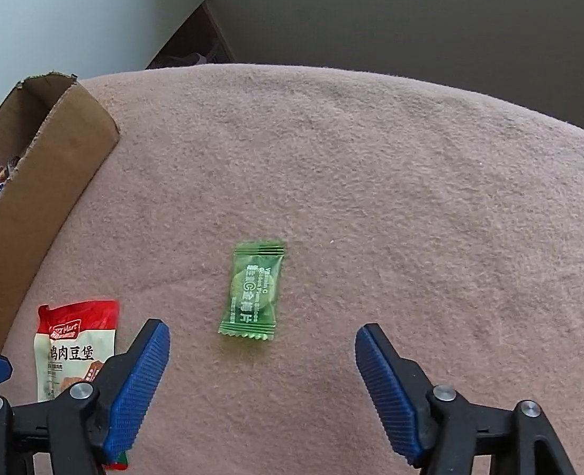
Q: Q: distance between the surface at column 186, row 409 and the surface at column 275, row 105?
1) 24.8 cm
2) 17.5 cm
A: 2) 17.5 cm
Q: how far is the surface at column 226, row 73 from the surface at column 136, row 329 in real life
1) 11.5 cm
2) 18.1 cm
3) 7.3 cm
A: 2) 18.1 cm
Q: How much is the distance from the surface at column 535, row 236 to the surface at column 133, row 137?
1) 25.6 cm
2) 14.2 cm
3) 46.2 cm
A: 1) 25.6 cm
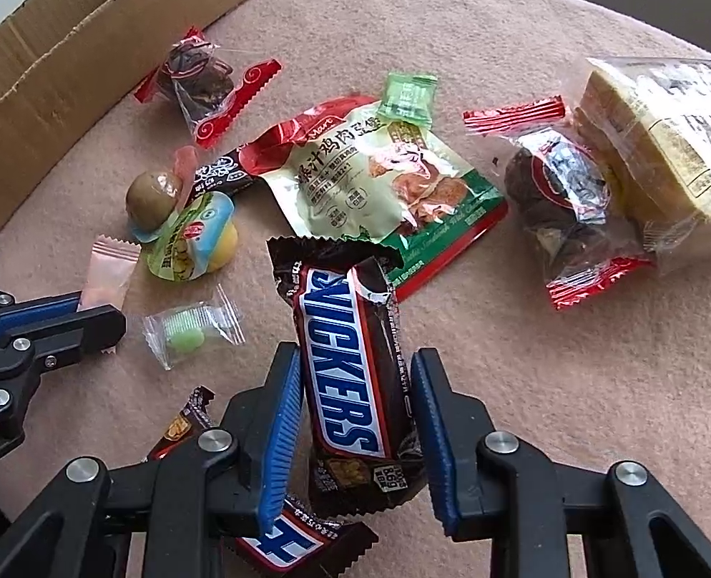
Q: Q: distance between the surface at column 310, row 125 and the surface at column 495, row 37?
1) 11.7 cm
2) 6.1 cm
A: 1) 11.7 cm
Q: how far is the surface at column 684, row 13 from the surface at column 637, row 307 in real life
1) 122.1 cm
2) 231.2 cm
3) 64.5 cm
A: 3) 64.5 cm
Q: How much is the distance from the surface at column 223, row 474 to the surface at column 25, row 424?
1) 7.8 cm
2) 56.6 cm
3) 15.2 cm
4) 29.3 cm
A: 3) 15.2 cm
